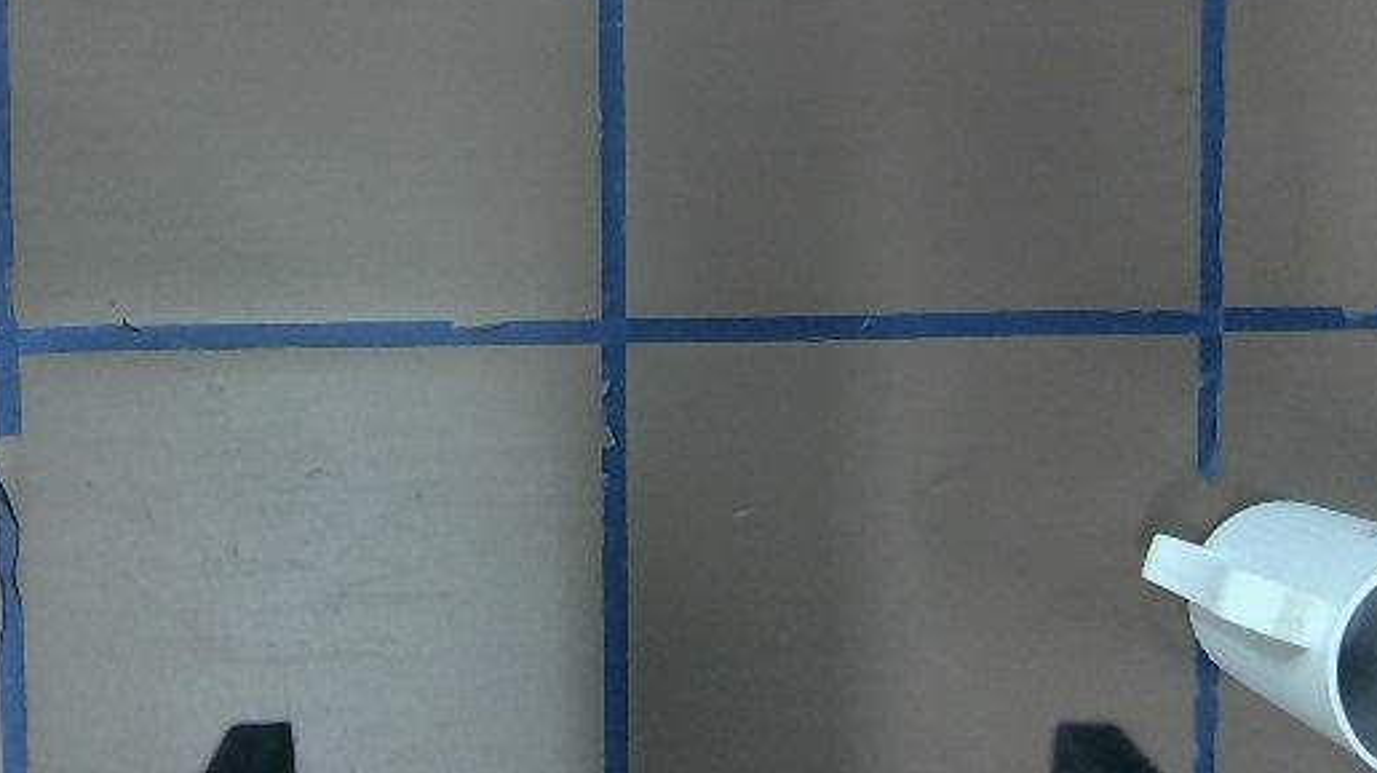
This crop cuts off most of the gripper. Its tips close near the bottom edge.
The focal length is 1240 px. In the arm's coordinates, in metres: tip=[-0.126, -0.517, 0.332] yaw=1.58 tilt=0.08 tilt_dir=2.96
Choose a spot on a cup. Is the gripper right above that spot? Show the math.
Cup: at (1300, 592)
Spot straight below the gripper: (588, 432)
Gap right in the image ≈ 0.238 m
Gap up in the image ≈ -0.046 m
Image right, in the arm's axes = (cos(yaw), sin(yaw)) = (cos(1.58), sin(1.58)) = (-0.009, 1.000)
Image up, in the arm's axes = (-sin(yaw), cos(yaw)) = (-1.000, -0.009)
Move = gap right · image right + gap up · image up = 0.238 · (-0.009, 1.000) + (-0.046) · (-1.000, -0.009) = (0.044, 0.238) m
Goal = tip + move = (-0.126, -0.517) + (0.044, 0.238) = (-0.082, -0.279) m
Distance to move = √(0.044² + 0.238²) = 0.242 m
Lined up (within 0.02 m)? 0.242 ≥ 0.02, so no
